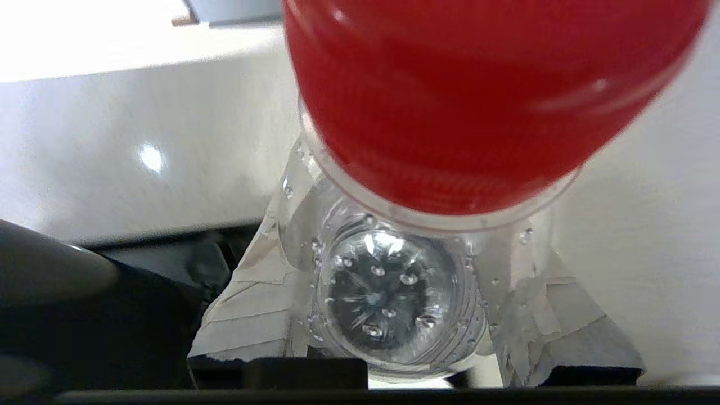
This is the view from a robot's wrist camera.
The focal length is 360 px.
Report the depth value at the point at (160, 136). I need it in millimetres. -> approx. 330 mm
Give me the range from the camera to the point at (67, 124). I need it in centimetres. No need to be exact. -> approx. 33 cm
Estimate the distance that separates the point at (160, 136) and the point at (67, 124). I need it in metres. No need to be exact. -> approx. 0.09 m
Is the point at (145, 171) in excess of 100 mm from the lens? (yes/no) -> yes
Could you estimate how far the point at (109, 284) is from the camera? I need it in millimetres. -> approx. 244 mm
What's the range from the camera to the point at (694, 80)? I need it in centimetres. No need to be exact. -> approx. 34 cm
